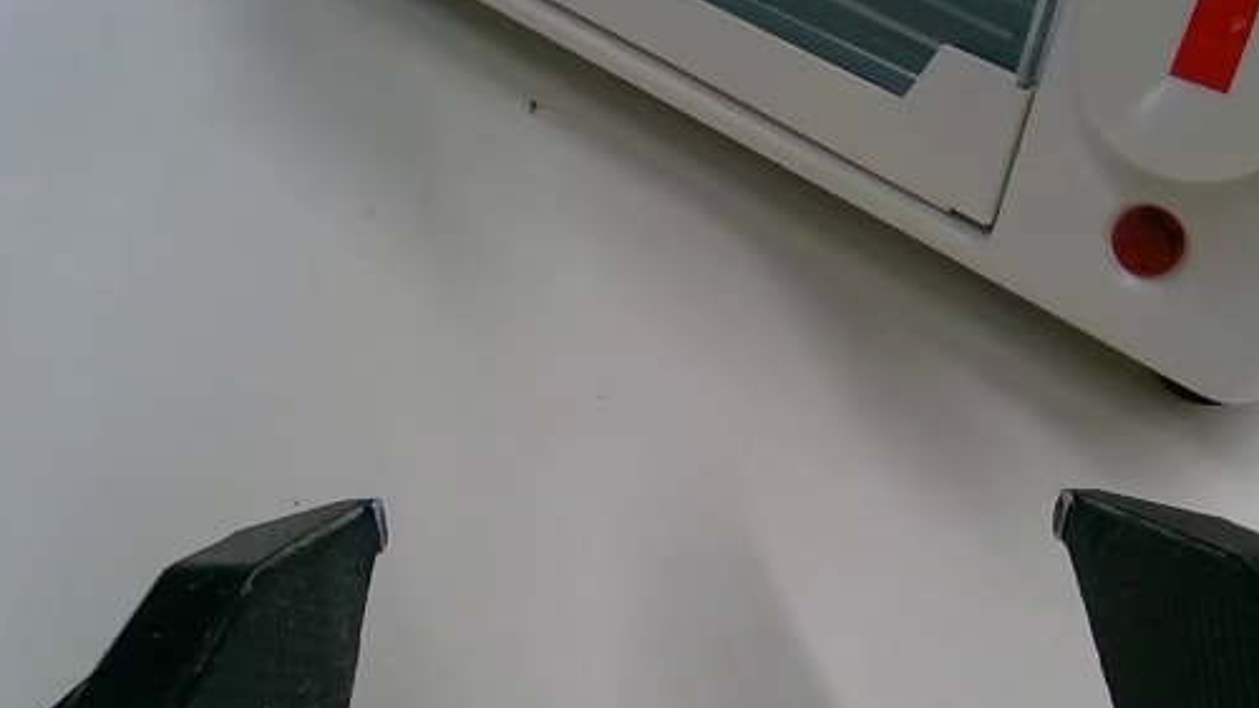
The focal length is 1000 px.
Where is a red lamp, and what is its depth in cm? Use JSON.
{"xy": [1146, 243], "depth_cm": 16.4}
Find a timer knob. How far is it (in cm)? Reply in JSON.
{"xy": [1232, 1], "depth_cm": 13.1}
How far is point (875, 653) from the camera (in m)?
0.155
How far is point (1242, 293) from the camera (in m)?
0.160
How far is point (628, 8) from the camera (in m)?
0.221
